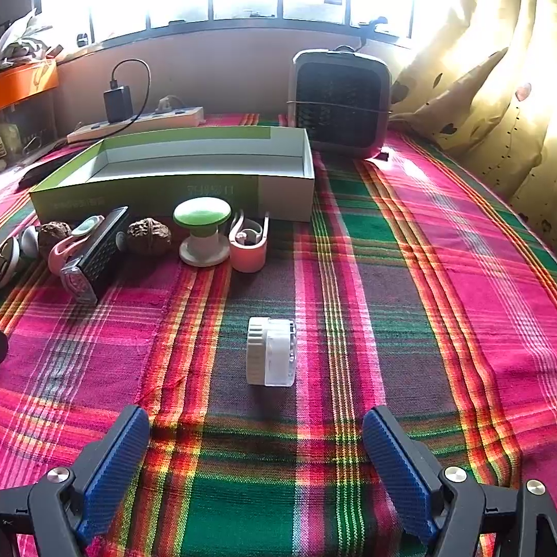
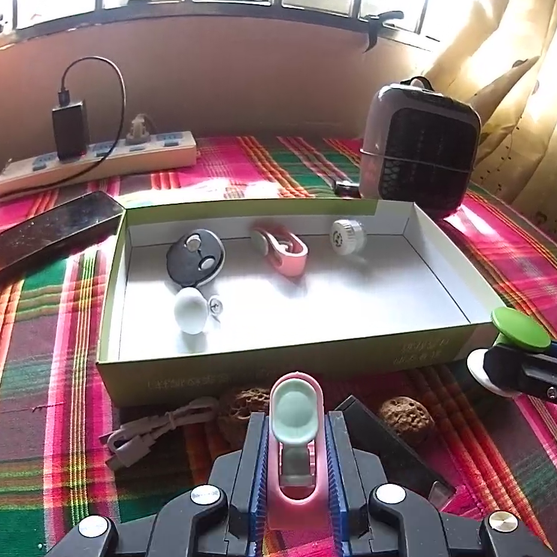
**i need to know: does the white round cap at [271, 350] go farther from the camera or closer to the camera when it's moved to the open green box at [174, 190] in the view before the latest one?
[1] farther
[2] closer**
1

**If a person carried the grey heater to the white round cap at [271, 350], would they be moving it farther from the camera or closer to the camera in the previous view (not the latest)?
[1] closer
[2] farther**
1

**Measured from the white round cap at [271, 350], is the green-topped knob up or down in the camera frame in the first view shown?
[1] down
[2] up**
2

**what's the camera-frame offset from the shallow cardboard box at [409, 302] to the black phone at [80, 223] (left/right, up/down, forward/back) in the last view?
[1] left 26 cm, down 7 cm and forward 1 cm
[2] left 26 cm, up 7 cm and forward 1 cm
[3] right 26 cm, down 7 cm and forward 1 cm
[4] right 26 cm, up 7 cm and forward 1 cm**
2

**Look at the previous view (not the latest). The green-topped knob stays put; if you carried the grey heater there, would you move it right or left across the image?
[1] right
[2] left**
2

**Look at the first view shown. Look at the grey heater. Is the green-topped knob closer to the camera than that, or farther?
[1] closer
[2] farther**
1

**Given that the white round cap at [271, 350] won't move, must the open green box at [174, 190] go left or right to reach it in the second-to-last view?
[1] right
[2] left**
1

